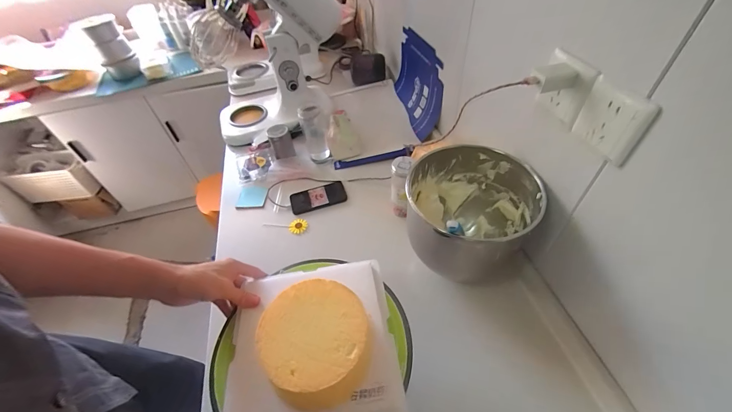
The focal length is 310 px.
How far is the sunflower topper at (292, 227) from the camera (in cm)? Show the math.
Edge pixels: (263, 225), (308, 225)
Physical size ≈ 11.5 cm
Size in the image = 308 − 263 = 45 px
Depth = focal length × physical size / size in the image = 310 × 11.5 / 45 = 79.2 cm
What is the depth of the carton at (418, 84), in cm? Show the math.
Edge pixels: (404, 27), (422, 141)
Physical size ≈ 37.1 cm
Size in the image = √((422 − 404)² + (141 − 27)²) = 115 px
Depth = focal length × physical size / size in the image = 310 × 37.1 / 115 = 100.0 cm
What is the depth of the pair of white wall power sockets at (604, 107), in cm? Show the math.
Edge pixels: (536, 67), (640, 139)
Physical size ≈ 17.0 cm
Size in the image = √((640 − 536)² + (139 − 67)²) = 126 px
Depth = focal length × physical size / size in the image = 310 × 17.0 / 126 = 41.8 cm
